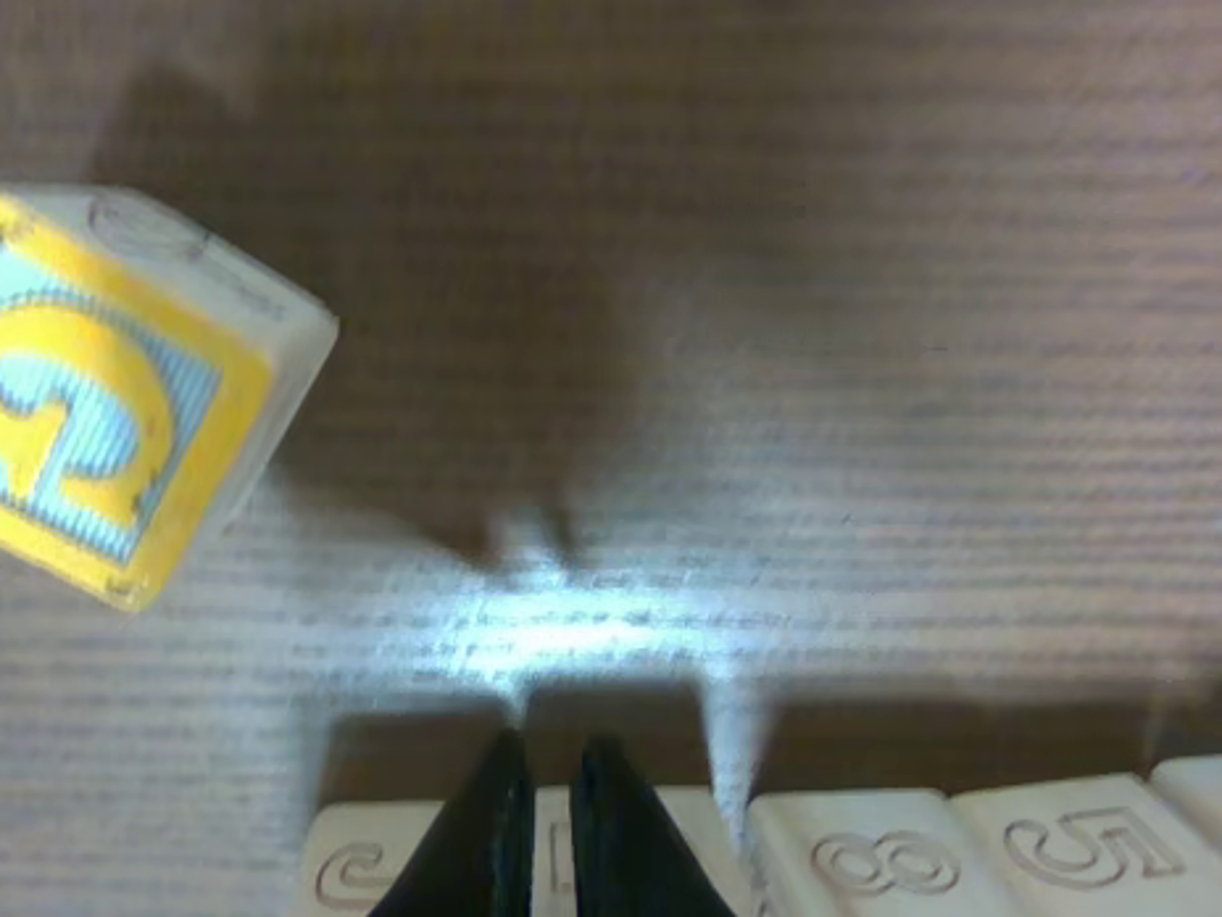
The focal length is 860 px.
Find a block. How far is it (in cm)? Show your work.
Location: (883, 881)
Edges: (762, 869), (994, 869)
Size in the image = 994 − 762 = 232 px
Physical size ≈ 3.0 cm
Distance from the camera = focal length × physical size ÷ size in the image = 860 × 3.0 ÷ 232 = 11.1 cm
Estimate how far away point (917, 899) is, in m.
0.104
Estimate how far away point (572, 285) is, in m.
0.106
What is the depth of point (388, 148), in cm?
10.0
